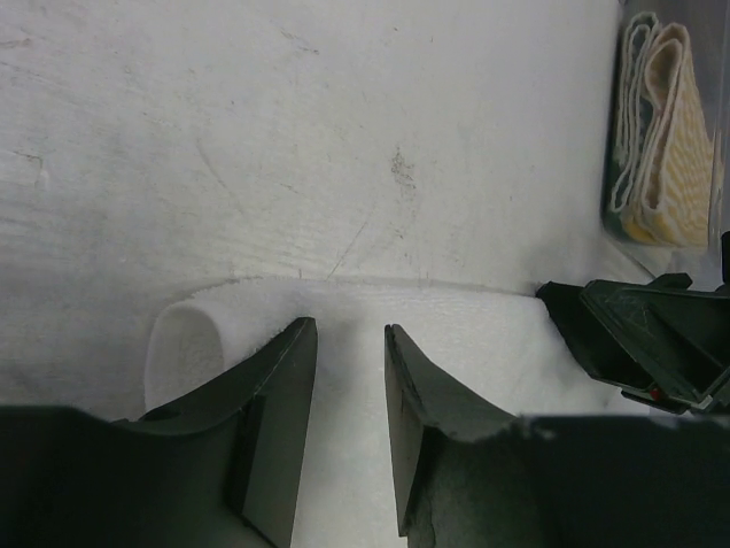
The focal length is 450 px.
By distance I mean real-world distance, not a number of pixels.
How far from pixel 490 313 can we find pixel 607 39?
32.2 centimetres

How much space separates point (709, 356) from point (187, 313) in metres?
0.28

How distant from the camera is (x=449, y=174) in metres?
0.22

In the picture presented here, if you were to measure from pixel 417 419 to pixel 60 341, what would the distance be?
0.274ft

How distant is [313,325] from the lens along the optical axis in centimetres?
14.6

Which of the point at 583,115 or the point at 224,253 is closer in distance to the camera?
the point at 224,253

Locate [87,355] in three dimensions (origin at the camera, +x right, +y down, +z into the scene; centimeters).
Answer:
(-6.6, 1.9, 10.6)

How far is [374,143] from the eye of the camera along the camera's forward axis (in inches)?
7.09

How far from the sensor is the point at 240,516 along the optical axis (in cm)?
6.7

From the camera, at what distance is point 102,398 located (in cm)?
10.8

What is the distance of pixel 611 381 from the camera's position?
31.1 centimetres

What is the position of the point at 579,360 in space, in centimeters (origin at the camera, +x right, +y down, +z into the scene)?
(15.4, 6.2, 32.2)

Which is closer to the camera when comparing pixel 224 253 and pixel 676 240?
pixel 224 253

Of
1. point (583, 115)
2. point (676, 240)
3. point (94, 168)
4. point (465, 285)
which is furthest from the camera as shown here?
point (676, 240)

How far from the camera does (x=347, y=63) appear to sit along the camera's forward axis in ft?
0.55

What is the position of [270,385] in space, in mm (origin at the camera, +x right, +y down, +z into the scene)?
(-19, 22, 89)

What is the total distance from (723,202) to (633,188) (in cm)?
39.2

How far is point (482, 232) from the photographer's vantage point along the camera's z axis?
0.812 feet

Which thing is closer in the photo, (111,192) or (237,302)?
(111,192)

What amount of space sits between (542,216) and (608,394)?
0.22m

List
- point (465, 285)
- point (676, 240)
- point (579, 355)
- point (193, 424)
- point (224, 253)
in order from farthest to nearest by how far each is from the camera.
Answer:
1. point (676, 240)
2. point (579, 355)
3. point (465, 285)
4. point (224, 253)
5. point (193, 424)

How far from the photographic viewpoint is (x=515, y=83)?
27.3cm

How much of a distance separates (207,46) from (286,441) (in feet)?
0.35
